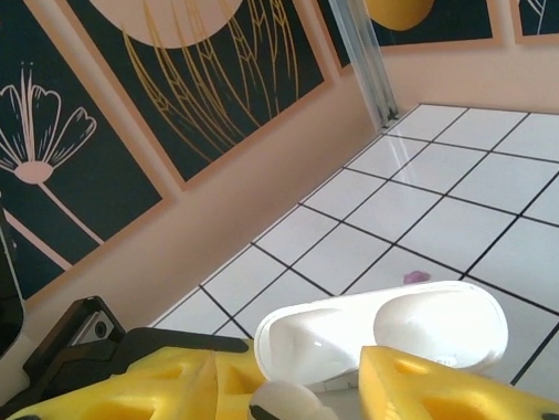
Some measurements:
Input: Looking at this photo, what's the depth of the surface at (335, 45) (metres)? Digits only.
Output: 0.767
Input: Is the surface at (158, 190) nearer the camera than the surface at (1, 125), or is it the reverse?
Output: surface at (1, 125)
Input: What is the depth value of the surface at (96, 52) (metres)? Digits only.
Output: 0.566
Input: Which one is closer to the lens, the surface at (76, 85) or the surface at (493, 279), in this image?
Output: surface at (493, 279)
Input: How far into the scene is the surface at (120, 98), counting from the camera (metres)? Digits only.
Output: 0.597
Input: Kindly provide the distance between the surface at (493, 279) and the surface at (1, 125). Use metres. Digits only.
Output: 0.587
